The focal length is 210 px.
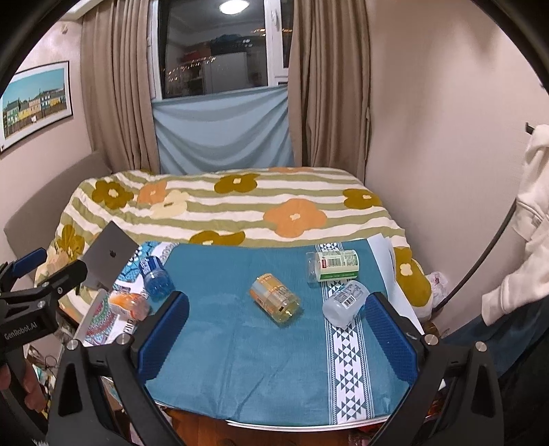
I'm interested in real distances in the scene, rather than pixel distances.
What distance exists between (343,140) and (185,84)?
1.253 metres

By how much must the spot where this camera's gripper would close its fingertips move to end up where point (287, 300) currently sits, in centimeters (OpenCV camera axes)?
(1.9, 7.4, 20.8)

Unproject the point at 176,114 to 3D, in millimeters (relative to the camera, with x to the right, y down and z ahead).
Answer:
(-744, -885, 1272)

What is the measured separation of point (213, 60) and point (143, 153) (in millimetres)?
882

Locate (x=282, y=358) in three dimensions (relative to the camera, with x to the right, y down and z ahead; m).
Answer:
(0.012, 0.205, 0.305)

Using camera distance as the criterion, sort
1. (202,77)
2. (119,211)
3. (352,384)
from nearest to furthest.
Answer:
(352,384), (119,211), (202,77)

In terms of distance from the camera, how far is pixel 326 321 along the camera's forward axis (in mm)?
356

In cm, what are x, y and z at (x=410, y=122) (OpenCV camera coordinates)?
(65.8, -53.9, 77.5)

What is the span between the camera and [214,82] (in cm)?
120.5

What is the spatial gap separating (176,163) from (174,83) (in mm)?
669

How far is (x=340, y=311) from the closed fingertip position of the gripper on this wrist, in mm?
233

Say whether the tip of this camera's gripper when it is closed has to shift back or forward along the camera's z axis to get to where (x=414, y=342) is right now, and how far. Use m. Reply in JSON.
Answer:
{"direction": "back", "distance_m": 0.066}

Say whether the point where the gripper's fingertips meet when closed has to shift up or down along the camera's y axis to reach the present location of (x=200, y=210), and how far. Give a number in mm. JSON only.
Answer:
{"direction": "up", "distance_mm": 150}

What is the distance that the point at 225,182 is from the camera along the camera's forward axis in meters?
1.177

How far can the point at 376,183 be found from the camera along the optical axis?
4.066ft

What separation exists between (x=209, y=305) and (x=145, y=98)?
1.513 metres

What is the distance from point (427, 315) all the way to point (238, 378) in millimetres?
604

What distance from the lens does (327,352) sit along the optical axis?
1.007 feet

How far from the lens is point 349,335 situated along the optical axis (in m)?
0.328

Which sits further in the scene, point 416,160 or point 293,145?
point 293,145

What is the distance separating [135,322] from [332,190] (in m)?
1.058

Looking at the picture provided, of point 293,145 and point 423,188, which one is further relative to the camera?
point 293,145

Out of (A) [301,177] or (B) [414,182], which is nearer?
(B) [414,182]

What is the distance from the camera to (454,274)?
1.935 feet

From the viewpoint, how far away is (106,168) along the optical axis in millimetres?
1241

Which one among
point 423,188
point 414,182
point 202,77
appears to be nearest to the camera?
point 423,188

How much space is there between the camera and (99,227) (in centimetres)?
84.4
